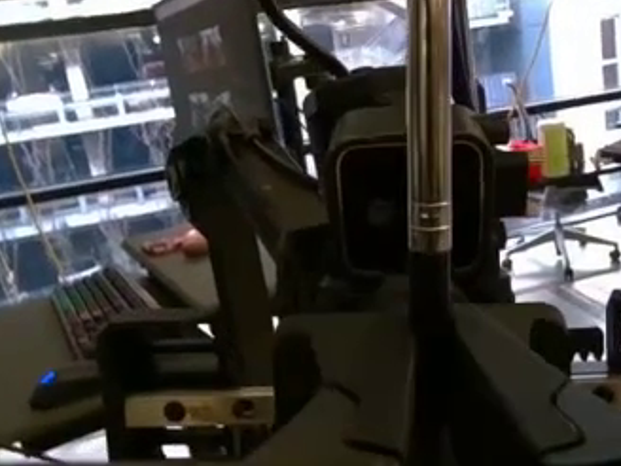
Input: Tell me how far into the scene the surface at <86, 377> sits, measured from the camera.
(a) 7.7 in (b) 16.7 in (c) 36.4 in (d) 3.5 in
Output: (c)
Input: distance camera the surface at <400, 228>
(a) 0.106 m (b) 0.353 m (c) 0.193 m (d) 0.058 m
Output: (c)
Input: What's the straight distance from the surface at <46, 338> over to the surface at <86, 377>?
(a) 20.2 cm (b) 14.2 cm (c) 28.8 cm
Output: (c)
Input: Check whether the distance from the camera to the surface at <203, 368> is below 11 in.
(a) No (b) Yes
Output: (b)
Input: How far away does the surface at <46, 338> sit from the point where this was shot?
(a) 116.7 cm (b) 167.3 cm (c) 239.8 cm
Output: (a)
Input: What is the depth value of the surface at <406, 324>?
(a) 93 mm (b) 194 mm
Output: (a)
